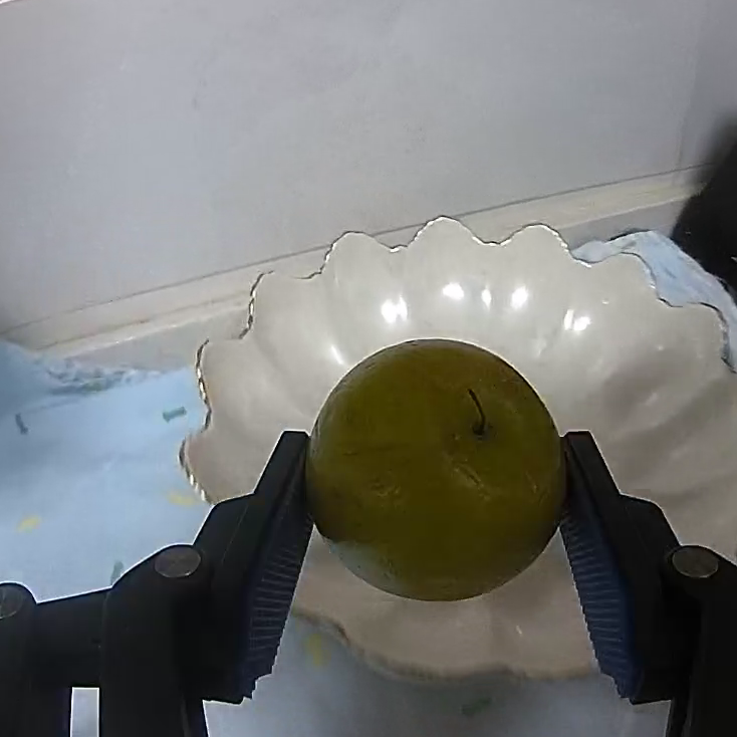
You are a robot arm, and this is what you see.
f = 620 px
What's the actual width across the green apple in m? Just the number.
0.04

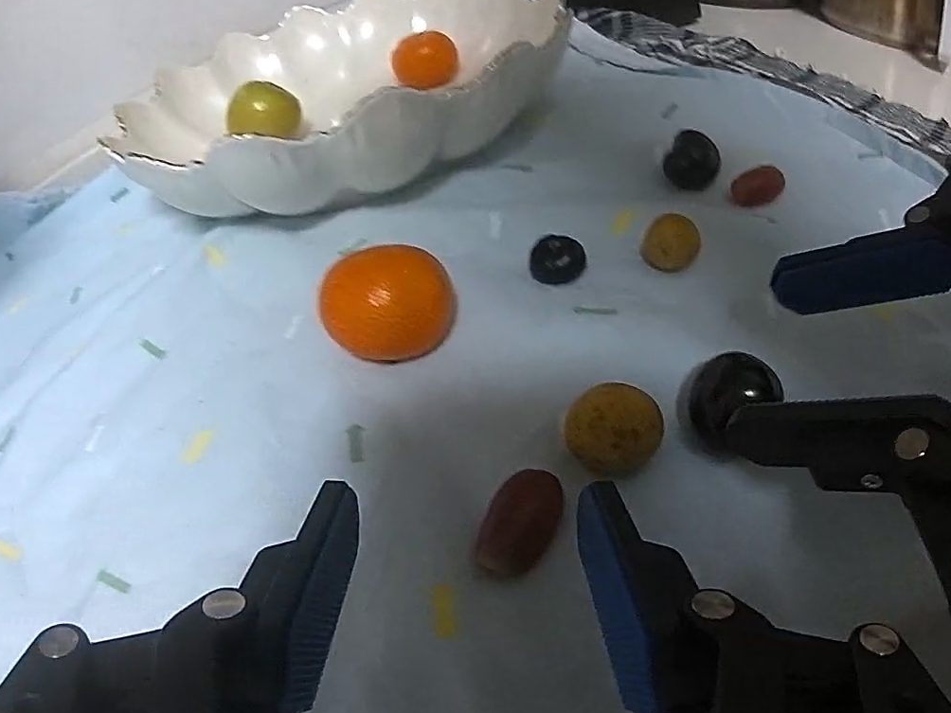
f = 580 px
What's the actual width across the orange fruit near (x=386, y=303) in m? Just the number.
0.05

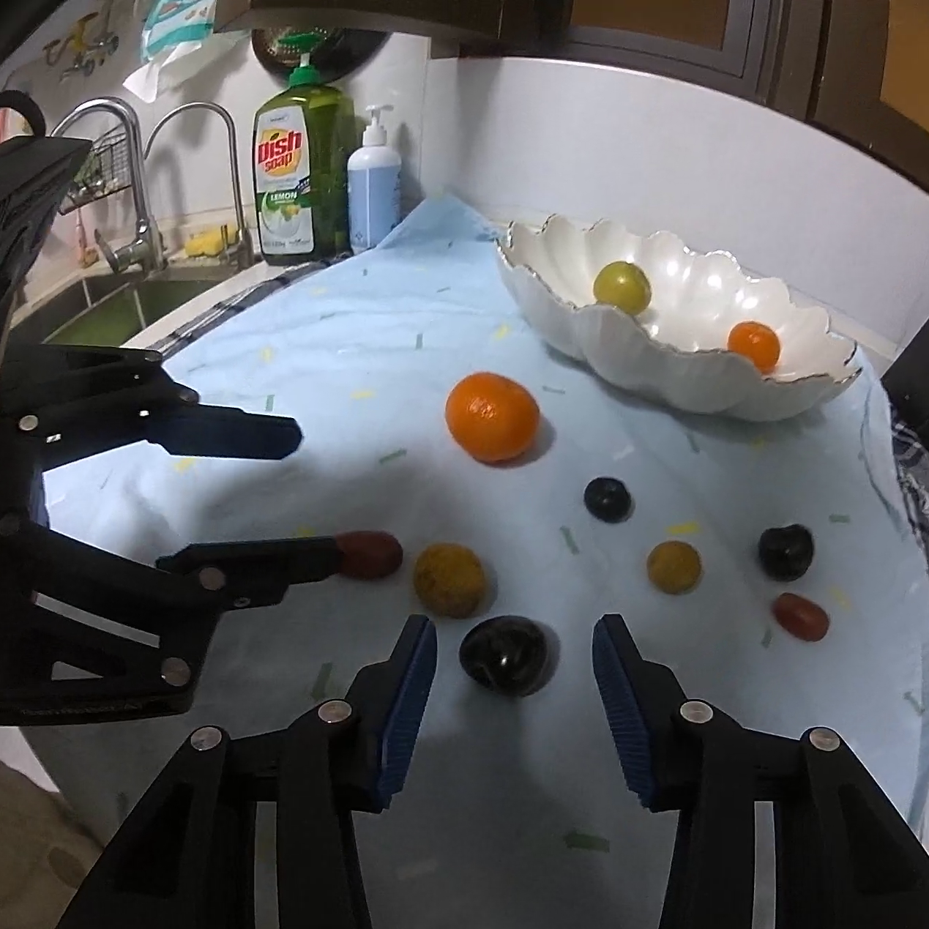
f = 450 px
What's the actual width across the small orange fruit near (x=493, y=418) in m? Just the number.
0.05

